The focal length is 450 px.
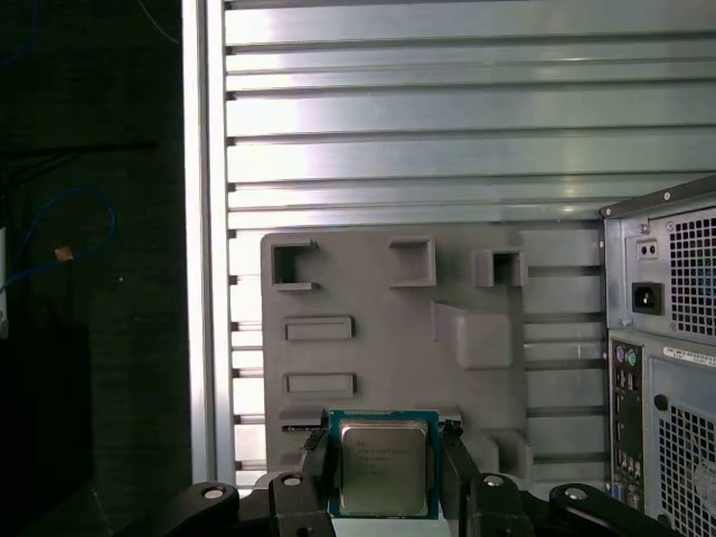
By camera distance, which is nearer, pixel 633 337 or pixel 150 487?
pixel 633 337

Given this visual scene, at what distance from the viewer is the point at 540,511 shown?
3.90 inches

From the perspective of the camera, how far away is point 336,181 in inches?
15.07

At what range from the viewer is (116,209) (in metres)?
1.244

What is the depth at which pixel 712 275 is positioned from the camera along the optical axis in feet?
0.889

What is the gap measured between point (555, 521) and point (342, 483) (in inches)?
2.78

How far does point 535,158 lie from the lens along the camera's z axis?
378 millimetres

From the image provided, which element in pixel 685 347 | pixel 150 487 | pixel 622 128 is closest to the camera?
pixel 685 347

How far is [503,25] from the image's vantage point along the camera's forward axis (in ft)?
1.241

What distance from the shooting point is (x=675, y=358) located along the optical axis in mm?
286

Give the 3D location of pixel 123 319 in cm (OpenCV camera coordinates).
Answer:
(-65.4, 12.6, 123.8)

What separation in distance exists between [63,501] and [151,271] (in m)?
0.701

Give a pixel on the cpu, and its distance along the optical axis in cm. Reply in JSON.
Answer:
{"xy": [384, 468], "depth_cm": 14.2}

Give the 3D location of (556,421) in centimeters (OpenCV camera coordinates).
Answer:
(17.1, 12.5, 37.6)

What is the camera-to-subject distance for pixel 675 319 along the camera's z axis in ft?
1.004

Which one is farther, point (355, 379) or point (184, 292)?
point (184, 292)

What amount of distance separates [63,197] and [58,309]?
0.318 metres

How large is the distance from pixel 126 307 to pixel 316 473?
1.290 m
